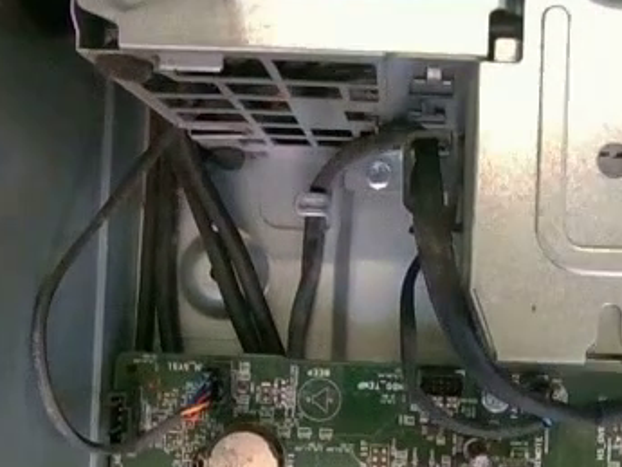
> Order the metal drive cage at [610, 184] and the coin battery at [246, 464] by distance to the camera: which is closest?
metal drive cage
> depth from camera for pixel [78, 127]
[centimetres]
19.3
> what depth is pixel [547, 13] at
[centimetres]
12.4
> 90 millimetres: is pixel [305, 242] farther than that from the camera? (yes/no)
yes
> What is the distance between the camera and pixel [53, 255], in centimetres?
18.1
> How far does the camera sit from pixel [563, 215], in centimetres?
12.1
